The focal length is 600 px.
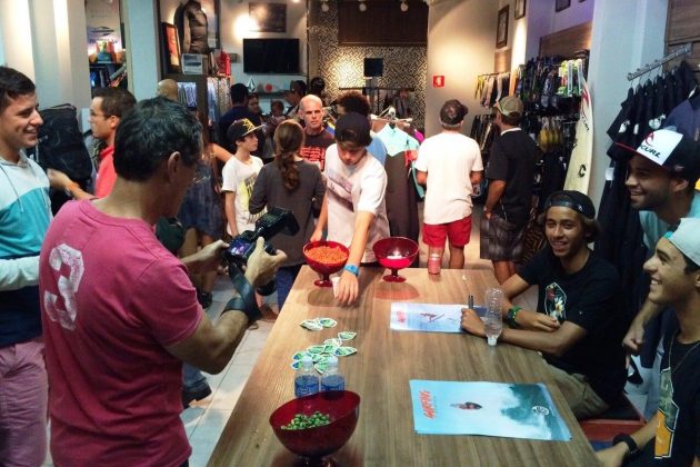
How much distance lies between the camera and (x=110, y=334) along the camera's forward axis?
127cm

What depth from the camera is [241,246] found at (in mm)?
1758

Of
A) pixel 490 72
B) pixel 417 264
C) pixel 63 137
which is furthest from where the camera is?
pixel 490 72

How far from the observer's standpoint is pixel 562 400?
176 centimetres

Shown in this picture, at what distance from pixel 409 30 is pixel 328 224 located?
9.49 metres

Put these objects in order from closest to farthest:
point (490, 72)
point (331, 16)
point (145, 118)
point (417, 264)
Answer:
point (145, 118) → point (417, 264) → point (490, 72) → point (331, 16)

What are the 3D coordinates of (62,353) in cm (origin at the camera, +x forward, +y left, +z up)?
(136, 66, -27)

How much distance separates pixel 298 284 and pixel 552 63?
391 cm

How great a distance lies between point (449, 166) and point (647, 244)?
6.05ft

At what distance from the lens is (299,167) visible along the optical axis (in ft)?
11.9

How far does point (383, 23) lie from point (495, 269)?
26.7 feet

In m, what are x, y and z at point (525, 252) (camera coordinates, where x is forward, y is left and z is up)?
(5.19, -1.52, -0.17)

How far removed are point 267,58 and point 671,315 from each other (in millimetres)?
9330

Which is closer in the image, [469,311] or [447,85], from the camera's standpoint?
[469,311]

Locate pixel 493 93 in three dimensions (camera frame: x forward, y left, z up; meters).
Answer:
(8.09, -1.95, 1.89)

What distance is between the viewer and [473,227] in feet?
25.3

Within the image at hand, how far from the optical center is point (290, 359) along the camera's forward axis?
6.59 feet

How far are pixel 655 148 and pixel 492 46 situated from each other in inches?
311

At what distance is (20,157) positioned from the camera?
2.13 meters

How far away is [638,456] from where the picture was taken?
5.97ft

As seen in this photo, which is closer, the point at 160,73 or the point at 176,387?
the point at 176,387

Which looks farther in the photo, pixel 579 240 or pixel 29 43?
pixel 29 43

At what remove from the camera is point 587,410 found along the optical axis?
7.30 ft
